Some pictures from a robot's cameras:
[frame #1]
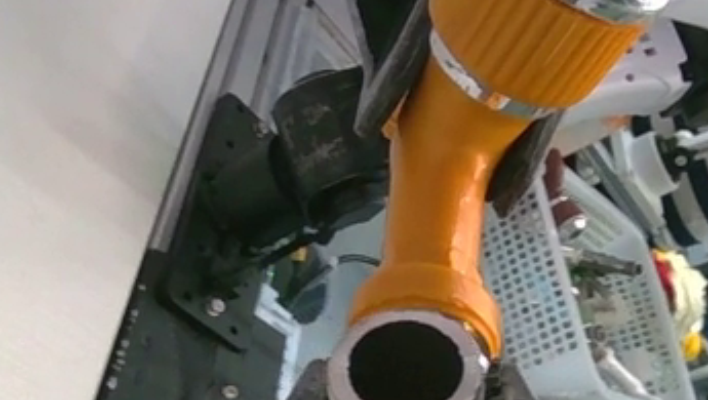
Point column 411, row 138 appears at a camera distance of 17.7 centimeters.
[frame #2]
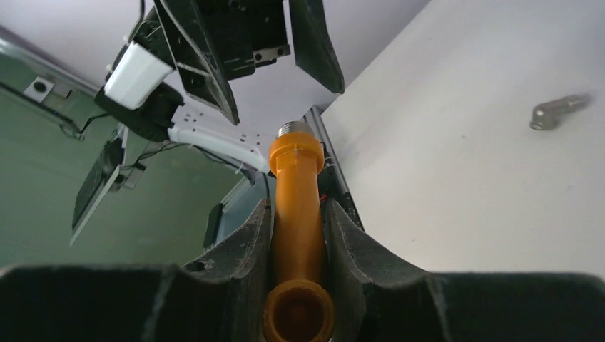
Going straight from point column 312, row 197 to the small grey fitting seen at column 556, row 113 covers 40.1 centimeters.
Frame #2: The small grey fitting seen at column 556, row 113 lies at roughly 37.2 centimeters from the camera.
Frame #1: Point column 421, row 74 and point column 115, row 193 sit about 40.2 centimeters from each other.
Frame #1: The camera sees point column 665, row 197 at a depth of 158.5 centimeters.
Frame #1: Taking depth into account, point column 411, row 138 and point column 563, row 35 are 3.9 centimeters apart.
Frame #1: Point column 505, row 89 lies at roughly 16.1 centimeters from the camera.
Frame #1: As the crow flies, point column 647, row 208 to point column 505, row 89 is 142.9 centimeters.
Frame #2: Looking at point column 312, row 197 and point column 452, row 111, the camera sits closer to point column 312, row 197.
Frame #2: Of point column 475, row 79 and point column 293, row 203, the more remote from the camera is point column 475, row 79.
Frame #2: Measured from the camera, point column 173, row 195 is 144.6 centimeters away.
